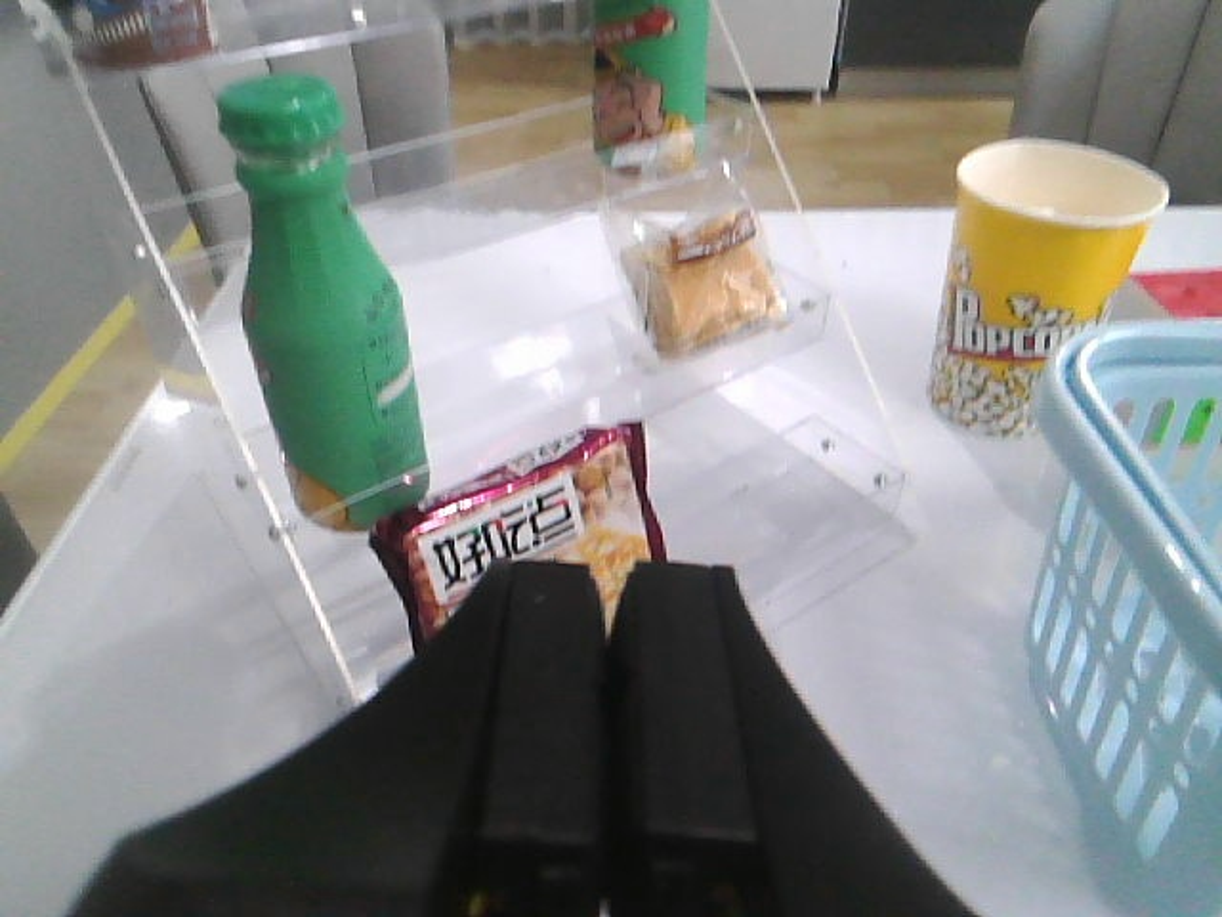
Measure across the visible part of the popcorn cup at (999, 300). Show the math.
Actual size ≈ 19.2 cm
Edges: (941, 411), (1082, 146)
Size in the image = √((1082 - 941)² + (411 - 146)²) = 300 px
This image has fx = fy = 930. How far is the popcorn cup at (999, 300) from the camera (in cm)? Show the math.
Distance from the camera = focal length · actual size / size in the image = 930 · 19.2 / 300 = 59.5 cm
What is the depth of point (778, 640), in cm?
52.0
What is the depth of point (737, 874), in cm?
7.0
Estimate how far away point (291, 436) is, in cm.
41.0
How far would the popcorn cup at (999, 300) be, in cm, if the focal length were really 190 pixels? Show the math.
Distance from the camera = focal length · actual size / size in the image = 190 · 19.2 / 300 = 12.2 cm
